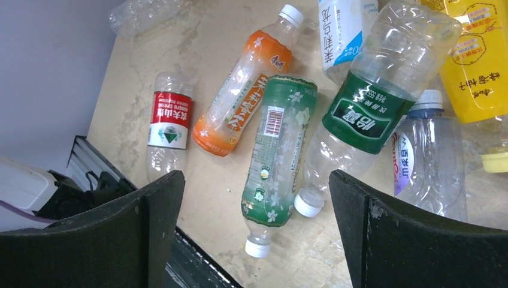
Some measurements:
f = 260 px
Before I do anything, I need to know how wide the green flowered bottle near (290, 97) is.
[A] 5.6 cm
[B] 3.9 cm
[A]

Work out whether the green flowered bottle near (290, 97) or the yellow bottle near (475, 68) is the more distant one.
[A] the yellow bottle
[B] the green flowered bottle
[B]

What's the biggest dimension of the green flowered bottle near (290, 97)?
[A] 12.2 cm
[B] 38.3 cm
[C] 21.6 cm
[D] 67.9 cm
[C]

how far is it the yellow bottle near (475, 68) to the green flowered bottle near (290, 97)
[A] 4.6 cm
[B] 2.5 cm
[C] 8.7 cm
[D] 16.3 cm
[D]

